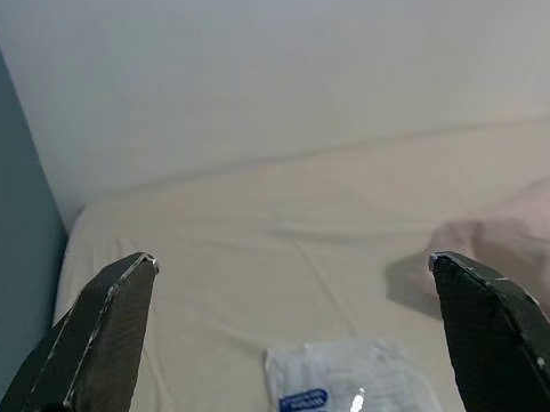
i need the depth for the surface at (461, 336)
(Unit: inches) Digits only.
3.7
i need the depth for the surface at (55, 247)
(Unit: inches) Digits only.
29.2
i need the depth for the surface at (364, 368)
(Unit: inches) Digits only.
21.0
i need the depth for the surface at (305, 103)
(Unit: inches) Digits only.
34.4
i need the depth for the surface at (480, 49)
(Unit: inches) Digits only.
35.9
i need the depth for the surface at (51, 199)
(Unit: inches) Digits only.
30.1
